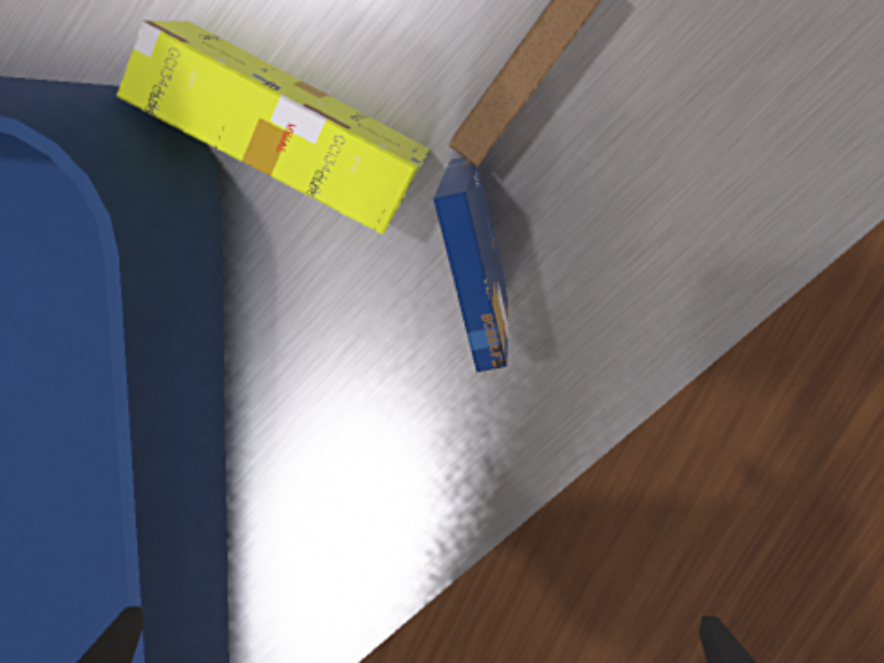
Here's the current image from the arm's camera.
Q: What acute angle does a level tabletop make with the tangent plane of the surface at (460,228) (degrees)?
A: 1 deg
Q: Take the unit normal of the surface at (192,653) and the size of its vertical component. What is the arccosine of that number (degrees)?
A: 90 deg
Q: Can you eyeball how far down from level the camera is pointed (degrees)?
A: 69 deg
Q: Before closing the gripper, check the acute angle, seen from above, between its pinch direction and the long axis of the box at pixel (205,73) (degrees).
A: 26 deg
